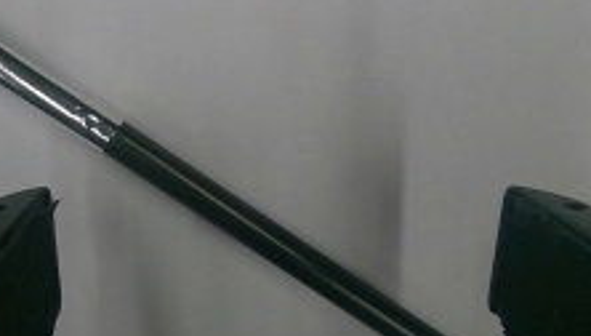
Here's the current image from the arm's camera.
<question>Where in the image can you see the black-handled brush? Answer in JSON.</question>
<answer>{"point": [193, 174]}</answer>
